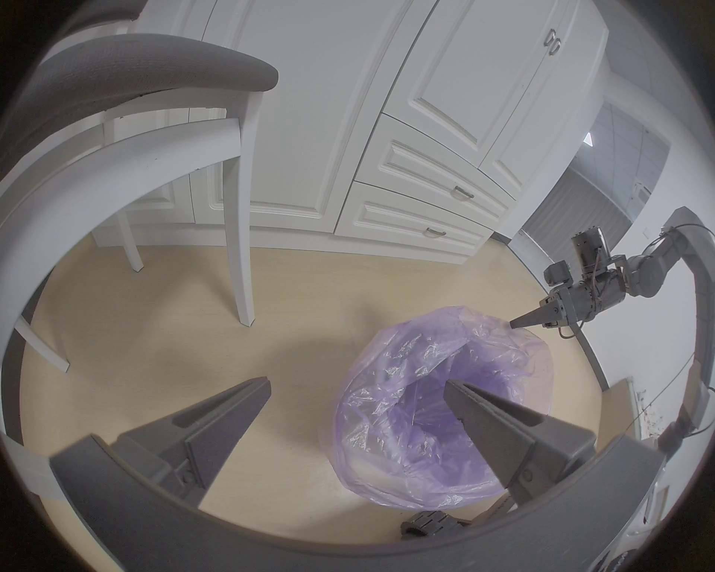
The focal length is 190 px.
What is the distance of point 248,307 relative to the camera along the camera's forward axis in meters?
0.349

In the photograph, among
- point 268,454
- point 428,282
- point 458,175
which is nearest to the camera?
point 268,454

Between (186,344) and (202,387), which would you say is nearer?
(202,387)

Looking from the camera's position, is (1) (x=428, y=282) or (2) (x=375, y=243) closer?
(2) (x=375, y=243)

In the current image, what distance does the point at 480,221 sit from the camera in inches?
29.12

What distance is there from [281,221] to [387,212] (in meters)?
0.321

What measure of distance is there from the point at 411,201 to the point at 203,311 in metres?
0.649

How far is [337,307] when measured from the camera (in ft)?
1.720

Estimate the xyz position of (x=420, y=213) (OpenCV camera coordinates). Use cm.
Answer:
(22.1, -25.2, 62.3)

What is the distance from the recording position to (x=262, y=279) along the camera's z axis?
49.0 cm

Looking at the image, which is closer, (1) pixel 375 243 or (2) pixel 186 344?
(2) pixel 186 344

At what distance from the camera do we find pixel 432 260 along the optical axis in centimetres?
88.9

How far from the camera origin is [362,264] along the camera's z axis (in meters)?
0.684

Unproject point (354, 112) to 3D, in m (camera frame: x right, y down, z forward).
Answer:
(-0.005, -0.379, 0.332)

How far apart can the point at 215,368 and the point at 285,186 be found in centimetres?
43.7

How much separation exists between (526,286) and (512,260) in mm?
482

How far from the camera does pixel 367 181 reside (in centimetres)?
48.2

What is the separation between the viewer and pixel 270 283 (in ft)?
1.614

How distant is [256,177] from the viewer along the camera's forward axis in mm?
387

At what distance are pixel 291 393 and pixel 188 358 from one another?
22.0cm

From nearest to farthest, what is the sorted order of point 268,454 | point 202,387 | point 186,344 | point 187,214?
point 268,454
point 202,387
point 186,344
point 187,214

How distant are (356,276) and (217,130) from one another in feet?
1.781

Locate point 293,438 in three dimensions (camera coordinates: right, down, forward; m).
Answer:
(-0.114, 0.274, 0.283)
